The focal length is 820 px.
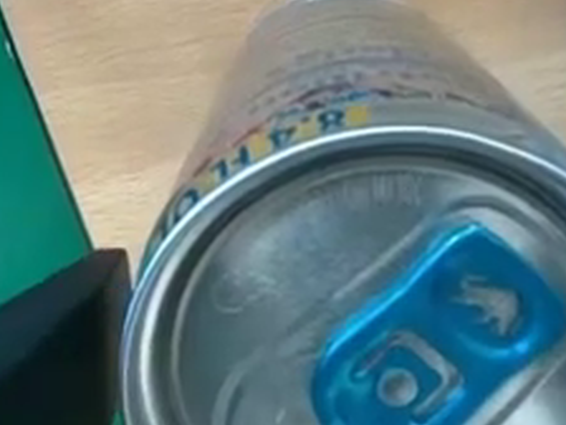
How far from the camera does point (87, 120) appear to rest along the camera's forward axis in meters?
0.21

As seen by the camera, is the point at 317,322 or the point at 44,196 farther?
the point at 44,196

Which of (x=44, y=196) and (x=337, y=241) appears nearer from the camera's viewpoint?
(x=337, y=241)

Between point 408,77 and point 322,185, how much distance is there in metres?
0.02

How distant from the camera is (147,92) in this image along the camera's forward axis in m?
0.21

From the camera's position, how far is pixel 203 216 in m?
0.08

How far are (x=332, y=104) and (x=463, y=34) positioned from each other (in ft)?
0.43

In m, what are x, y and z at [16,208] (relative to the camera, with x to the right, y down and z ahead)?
(-0.088, -0.002, 0.271)

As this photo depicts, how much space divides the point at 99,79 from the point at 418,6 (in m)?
0.08

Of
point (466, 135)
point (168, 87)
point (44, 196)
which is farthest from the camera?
point (44, 196)

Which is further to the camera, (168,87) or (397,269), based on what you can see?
(168,87)

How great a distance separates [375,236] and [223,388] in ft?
0.07

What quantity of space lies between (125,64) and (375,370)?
0.14 m

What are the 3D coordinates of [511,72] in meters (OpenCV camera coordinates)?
(0.058, -0.035, 0.203)

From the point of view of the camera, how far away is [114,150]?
214mm

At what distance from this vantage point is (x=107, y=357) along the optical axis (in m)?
0.10

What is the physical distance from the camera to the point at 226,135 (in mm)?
88

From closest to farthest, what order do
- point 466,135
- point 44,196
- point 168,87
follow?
point 466,135
point 168,87
point 44,196

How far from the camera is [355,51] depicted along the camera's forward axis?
107mm

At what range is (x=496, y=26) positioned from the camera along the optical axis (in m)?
0.20

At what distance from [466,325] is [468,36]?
0.14m

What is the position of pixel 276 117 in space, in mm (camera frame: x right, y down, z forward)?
(-1, -10, 82)

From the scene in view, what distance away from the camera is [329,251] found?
80 millimetres
